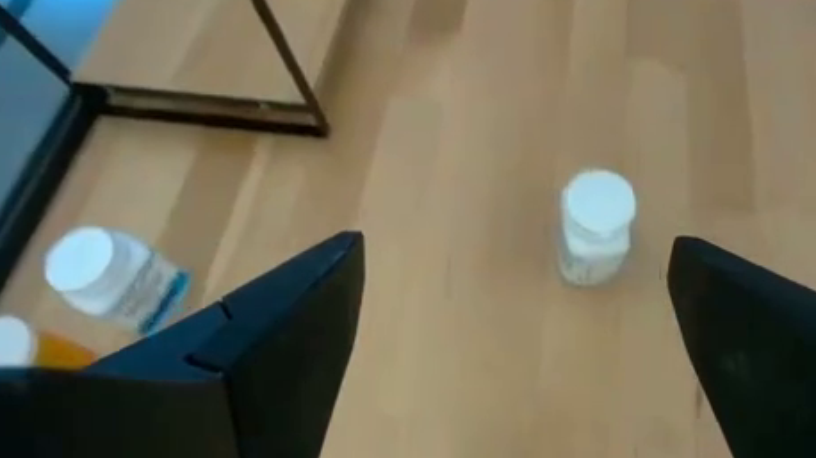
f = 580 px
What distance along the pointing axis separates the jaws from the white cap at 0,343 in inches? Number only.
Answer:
6.7
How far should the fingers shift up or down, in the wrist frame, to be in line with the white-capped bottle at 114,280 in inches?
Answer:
down 4.8
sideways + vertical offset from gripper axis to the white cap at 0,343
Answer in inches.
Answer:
left 10.8, then down 5.9
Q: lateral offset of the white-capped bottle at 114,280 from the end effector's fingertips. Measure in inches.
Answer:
left 8.5
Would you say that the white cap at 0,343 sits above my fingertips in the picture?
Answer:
no
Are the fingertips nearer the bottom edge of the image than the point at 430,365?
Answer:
no
